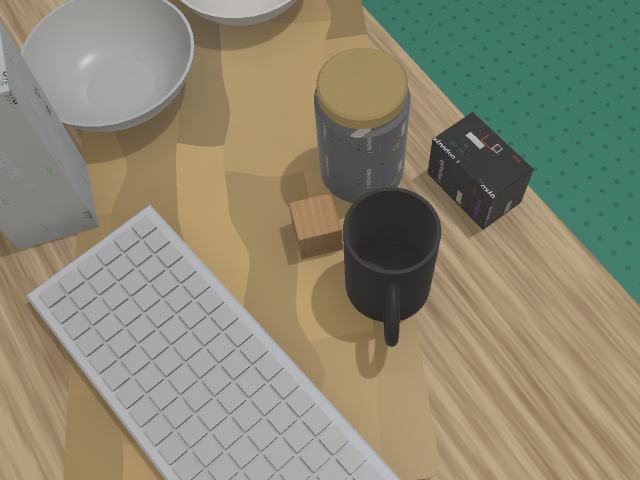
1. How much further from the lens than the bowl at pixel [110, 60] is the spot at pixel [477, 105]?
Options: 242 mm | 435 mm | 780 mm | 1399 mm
780 mm
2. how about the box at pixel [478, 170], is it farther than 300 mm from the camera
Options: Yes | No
Yes
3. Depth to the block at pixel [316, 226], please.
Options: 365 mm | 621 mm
621 mm
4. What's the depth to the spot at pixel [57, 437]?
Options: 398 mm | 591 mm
591 mm
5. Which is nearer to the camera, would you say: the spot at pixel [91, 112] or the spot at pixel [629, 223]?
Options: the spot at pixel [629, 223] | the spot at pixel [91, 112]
the spot at pixel [91, 112]
